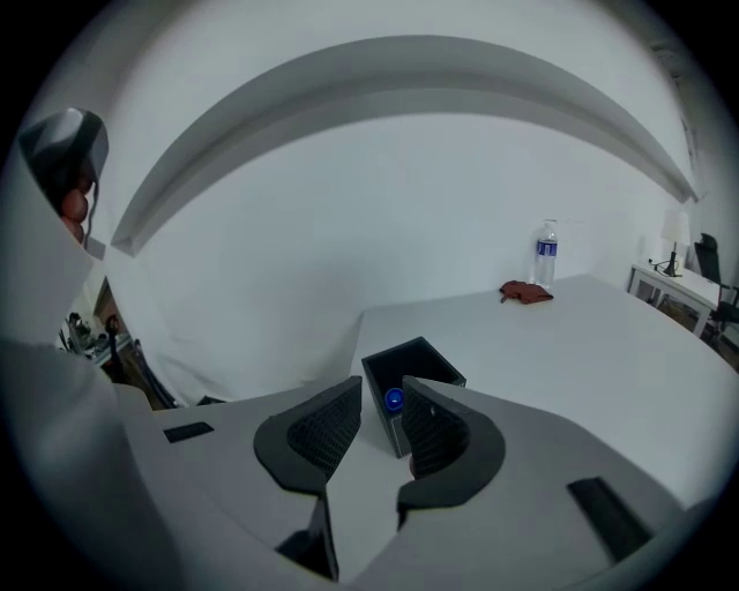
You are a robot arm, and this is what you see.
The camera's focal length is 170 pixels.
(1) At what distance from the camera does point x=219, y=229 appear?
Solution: 0.469 m from the camera.
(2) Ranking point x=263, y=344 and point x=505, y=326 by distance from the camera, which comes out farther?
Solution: The more distant is point x=263, y=344.
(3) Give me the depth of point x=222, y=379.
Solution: Estimated at 0.792 m.
